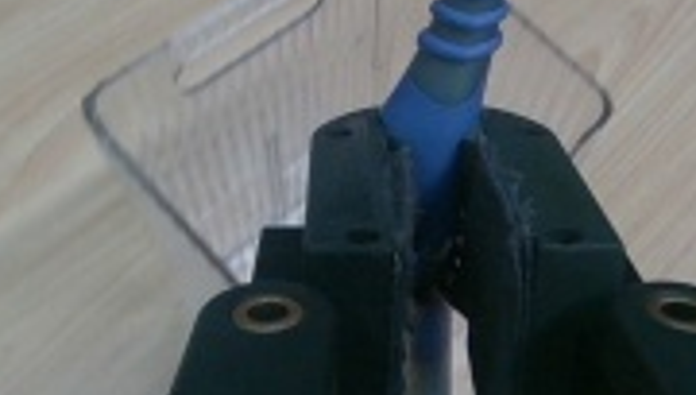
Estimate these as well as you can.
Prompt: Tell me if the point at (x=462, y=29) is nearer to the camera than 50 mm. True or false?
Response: False.

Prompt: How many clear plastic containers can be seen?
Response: There is one clear plastic container.

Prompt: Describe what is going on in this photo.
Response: A dark gripper holds a blue and grey object with a ridged end between its two jaws. Behind it, a clear plastic container with ribbed sides sits on a surface with a light wood grain.

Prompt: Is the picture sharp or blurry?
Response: The picture is rather blurry and lacks fine detail.

